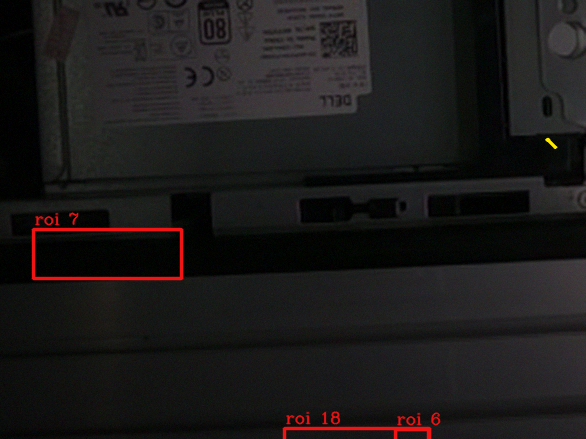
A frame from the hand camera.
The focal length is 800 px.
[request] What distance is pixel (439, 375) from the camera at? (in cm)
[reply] 38.8
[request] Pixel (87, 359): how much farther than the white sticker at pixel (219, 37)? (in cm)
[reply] 19.0
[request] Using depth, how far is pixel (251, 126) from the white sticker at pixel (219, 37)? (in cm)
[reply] 2.6
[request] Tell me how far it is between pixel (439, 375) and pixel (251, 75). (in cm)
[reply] 21.9
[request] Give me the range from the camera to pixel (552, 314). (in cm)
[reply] 37.7
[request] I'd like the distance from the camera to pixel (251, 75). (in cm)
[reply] 21.9
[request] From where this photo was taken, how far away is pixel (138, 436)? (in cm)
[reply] 41.1
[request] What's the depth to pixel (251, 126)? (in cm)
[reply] 22.1
